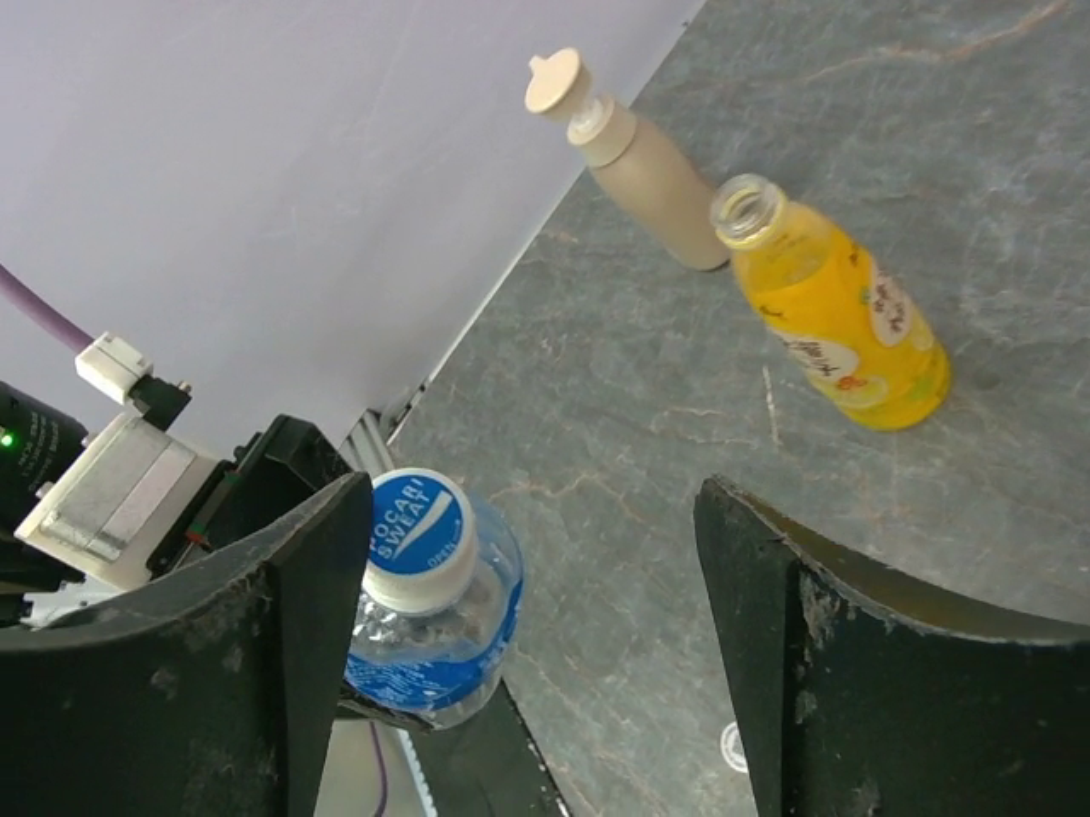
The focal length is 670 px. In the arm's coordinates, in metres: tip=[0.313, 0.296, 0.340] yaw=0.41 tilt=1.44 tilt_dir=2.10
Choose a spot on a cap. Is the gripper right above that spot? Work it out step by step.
Cap: at (421, 562)
Where the gripper would land: (922, 659)
Error right in the picture: about -0.025 m
Error up in the picture: about -0.013 m (measured parallel to the ground, though from here the point appears above the landing spot)
Picture right, in the arm's axes = (cos(yaw), sin(yaw)) = (cos(0.41), sin(0.41)) = (0.917, 0.399)
Picture up, in the arm's axes = (-sin(yaw), cos(yaw)) = (-0.399, 0.917)
Move = error right * picture right + error up * picture up = -0.025 * (0.917, 0.399) + (-0.013) * (-0.399, 0.917) = (-0.018, -0.022) m
New position = tip + move = (0.313, 0.296) + (-0.018, -0.022) = (0.295, 0.274) m
Distance to move = sqrt((-0.018)^2 + (-0.022)^2) = 0.028 m
Lined up (within 0.02 m)? 0.028 >= 0.02, so no
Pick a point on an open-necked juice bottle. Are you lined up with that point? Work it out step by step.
Open-necked juice bottle: at (864, 348)
Where the gripper would land: (922, 659)
Error right in the picture: about 0.037 m (measured parallel to the ground, though from here the point appears left of the landing spot)
Error up in the picture: about 0.132 m
Picture right, in the arm's axes = (cos(yaw), sin(yaw)) = (cos(0.41), sin(0.41)) = (0.917, 0.399)
Picture up, in the arm's axes = (-sin(yaw), cos(yaw)) = (-0.399, 0.917)
Move = error right * picture right + error up * picture up = 0.037 * (0.917, 0.399) + 0.132 * (-0.399, 0.917) = (-0.019, 0.136) m
New position = tip + move = (0.313, 0.296) + (-0.019, 0.136) = (0.294, 0.432) m
Distance to move = sqrt((-0.019)^2 + 0.136^2) = 0.137 m
Lined up (within 0.02 m)? 0.137 >= 0.02, so no
